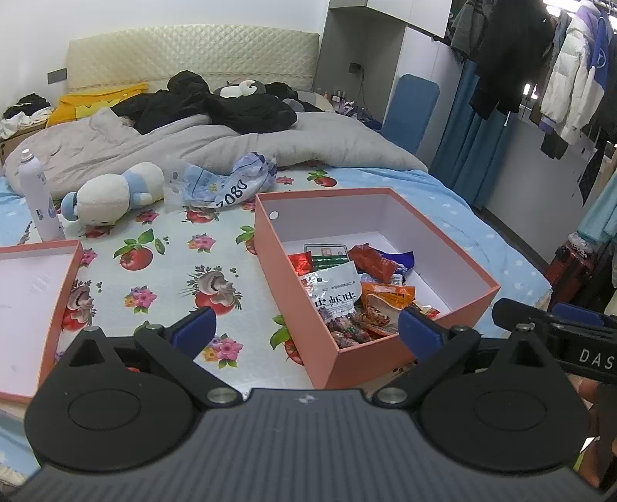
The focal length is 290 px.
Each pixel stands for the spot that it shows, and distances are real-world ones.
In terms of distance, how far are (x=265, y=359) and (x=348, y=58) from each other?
2.264m

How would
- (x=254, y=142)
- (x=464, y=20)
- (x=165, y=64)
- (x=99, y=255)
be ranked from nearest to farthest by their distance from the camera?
(x=99, y=255), (x=254, y=142), (x=464, y=20), (x=165, y=64)

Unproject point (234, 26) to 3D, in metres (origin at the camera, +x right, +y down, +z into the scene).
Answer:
(-0.491, -1.446, 1.486)

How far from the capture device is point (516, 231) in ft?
6.345

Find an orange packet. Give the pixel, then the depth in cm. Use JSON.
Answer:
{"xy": [387, 295], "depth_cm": 43.5}

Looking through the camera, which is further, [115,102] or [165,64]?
[165,64]

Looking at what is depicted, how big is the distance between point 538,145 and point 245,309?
7.577ft

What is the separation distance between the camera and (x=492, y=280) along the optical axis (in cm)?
39.4

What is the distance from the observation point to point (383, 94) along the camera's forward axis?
1.856m

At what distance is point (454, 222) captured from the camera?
789mm

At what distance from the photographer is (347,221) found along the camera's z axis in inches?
24.37

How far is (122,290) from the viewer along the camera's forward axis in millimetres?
415

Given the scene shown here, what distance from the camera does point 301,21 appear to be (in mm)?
1669

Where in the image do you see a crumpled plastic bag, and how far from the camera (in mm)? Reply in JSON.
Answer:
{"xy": [227, 183], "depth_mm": 639}

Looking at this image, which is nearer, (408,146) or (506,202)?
(408,146)

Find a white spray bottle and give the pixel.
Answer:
[38,197]

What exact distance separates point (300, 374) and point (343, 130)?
941mm

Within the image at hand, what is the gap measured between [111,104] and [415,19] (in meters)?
1.996

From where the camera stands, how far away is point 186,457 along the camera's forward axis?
0.039 metres

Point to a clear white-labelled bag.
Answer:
(335, 287)

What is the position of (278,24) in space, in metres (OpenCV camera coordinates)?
(-0.210, -1.558, 1.632)

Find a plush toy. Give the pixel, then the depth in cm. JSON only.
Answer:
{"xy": [111, 195], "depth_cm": 48.7}

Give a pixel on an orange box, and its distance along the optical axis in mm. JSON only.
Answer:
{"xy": [370, 361], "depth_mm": 307}
